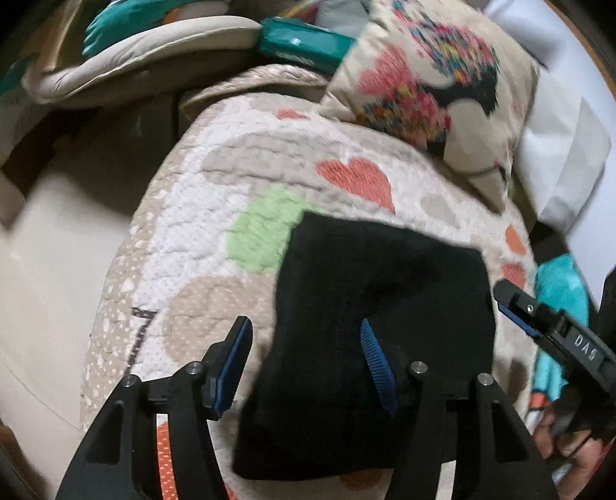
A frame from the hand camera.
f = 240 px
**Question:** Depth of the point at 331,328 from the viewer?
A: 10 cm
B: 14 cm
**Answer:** B

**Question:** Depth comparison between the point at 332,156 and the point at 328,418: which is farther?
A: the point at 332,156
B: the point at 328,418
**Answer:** A

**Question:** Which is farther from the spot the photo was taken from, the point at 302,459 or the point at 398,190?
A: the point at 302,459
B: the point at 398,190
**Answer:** B

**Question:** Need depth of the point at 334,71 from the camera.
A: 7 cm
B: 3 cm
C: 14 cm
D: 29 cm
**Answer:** D

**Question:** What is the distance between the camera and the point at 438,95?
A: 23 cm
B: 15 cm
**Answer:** A

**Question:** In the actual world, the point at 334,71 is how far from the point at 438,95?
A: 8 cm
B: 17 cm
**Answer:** B

